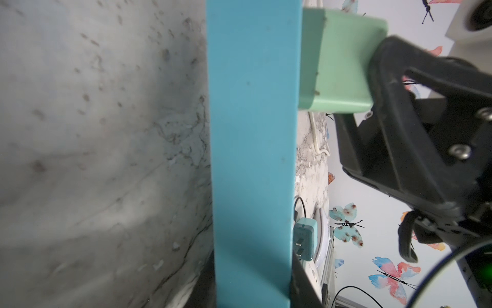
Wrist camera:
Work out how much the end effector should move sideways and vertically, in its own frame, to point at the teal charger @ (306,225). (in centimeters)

8.3 right, 10.5 down

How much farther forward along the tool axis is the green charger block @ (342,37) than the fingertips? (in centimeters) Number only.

1.9

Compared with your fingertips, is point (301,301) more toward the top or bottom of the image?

bottom

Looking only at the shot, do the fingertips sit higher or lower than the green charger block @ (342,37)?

lower

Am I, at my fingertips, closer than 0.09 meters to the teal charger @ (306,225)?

nope

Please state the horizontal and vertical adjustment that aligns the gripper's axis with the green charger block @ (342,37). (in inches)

1.5 right, 3.8 up

